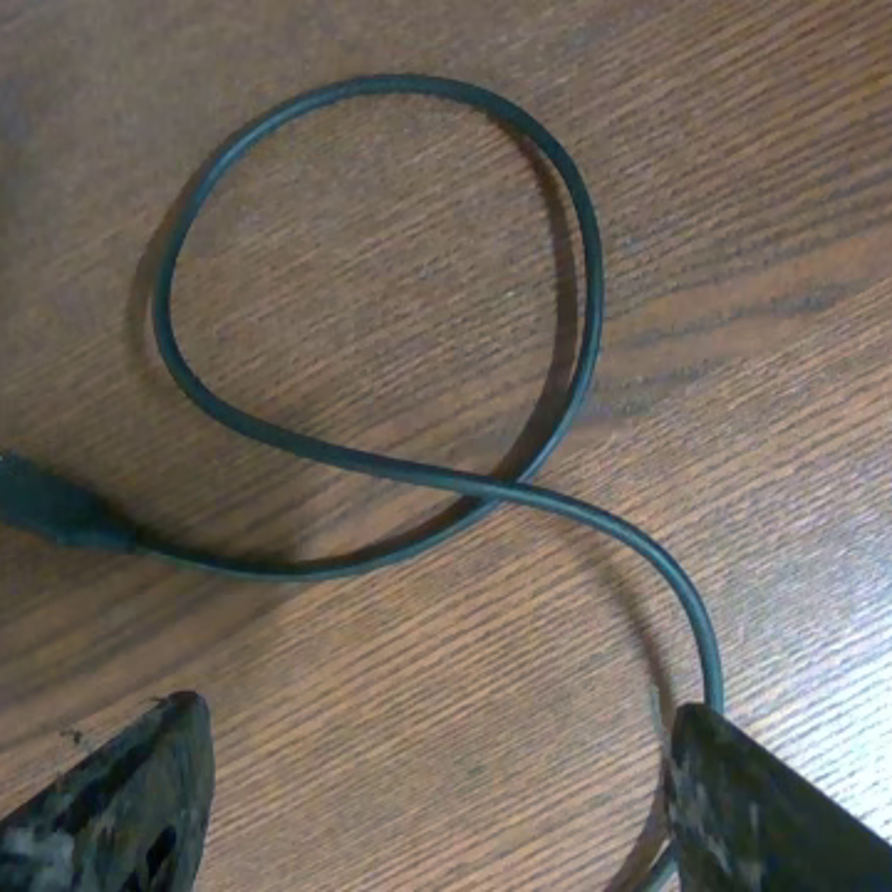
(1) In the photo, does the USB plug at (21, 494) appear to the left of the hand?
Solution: yep
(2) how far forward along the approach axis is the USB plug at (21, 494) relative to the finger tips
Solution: about 9.4 centimetres
